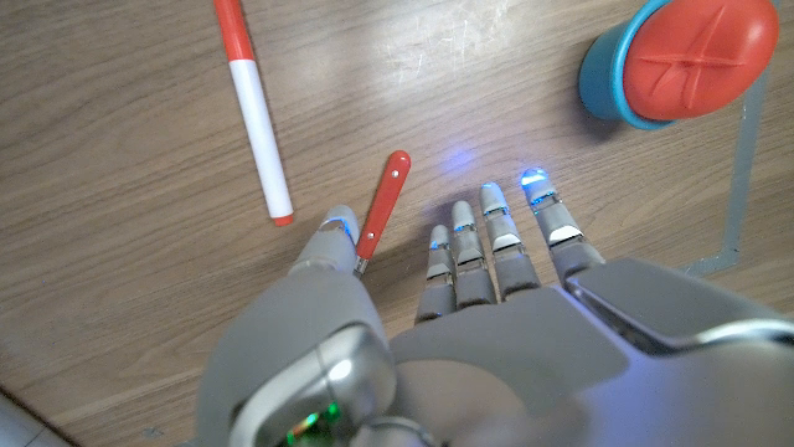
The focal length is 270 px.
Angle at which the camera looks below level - 72 deg
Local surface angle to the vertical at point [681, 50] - 37 deg
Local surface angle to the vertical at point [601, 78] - 13 deg
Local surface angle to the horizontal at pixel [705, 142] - 0 deg
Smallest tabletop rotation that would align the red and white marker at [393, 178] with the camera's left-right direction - 66 deg
